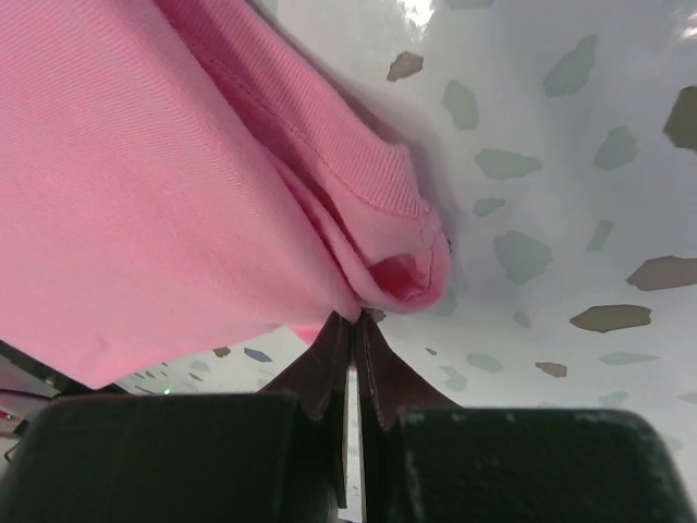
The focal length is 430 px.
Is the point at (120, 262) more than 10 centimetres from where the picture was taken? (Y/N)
Y

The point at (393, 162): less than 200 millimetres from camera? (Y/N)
Y

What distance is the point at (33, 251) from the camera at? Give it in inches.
7.0

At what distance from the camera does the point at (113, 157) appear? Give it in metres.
0.129

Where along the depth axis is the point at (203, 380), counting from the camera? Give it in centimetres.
28.7

